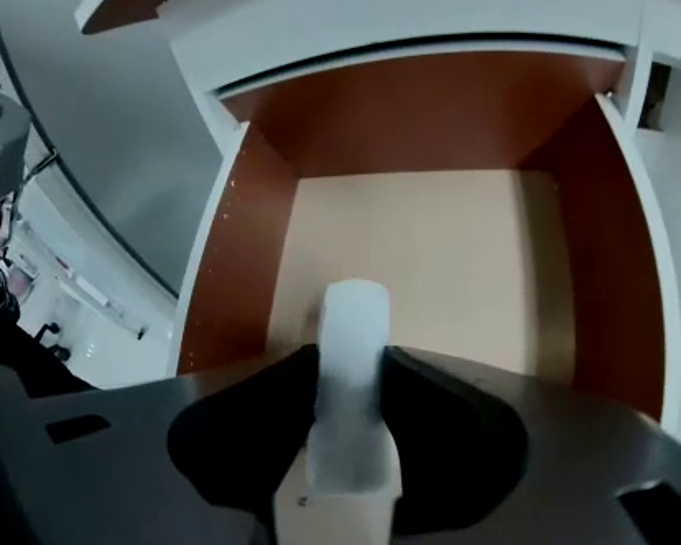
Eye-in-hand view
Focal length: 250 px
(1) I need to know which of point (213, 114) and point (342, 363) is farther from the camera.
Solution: point (213, 114)
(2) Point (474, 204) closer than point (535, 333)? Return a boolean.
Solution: false
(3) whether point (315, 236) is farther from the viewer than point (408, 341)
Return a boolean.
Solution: true
